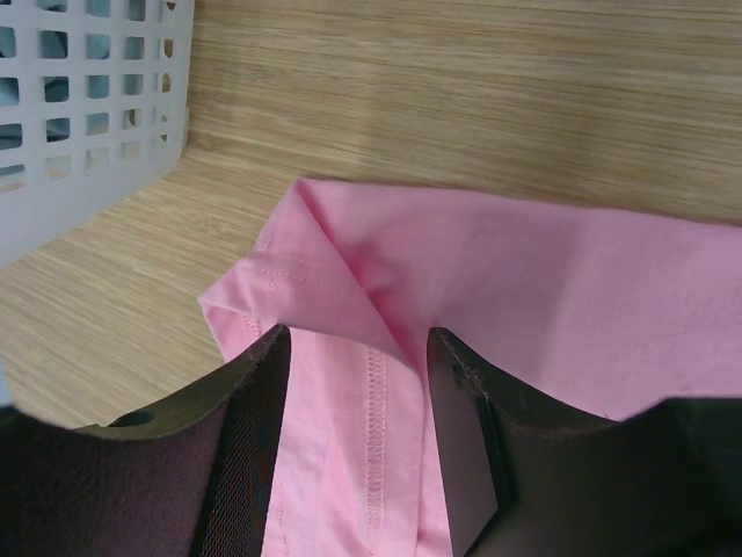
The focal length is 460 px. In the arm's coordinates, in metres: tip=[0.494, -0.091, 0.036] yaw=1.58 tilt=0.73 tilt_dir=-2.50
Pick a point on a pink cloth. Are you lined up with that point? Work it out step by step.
Pink cloth: at (609, 308)
Spot straight below the gripper: (375, 325)
Offset right in the image ≈ 0.070 m
Offset up in the image ≈ 0.017 m
Image right, in the arm's axes = (cos(yaw), sin(yaw)) = (cos(1.58), sin(1.58)) = (-0.009, 1.000)
Image up, in the arm's axes = (-sin(yaw), cos(yaw)) = (-1.000, -0.009)
Move = offset right × image right + offset up × image up = 0.070 × (-0.009, 1.000) + 0.017 × (-1.000, -0.009) = (-0.018, 0.070) m
Goal = tip + move = (0.494, -0.091) + (-0.018, 0.070) = (0.476, -0.021) m
Distance to move = √((-0.018)² + 0.070²) = 0.072 m
Lined up (within 0.02 m)? 0.072 ≥ 0.02, so no
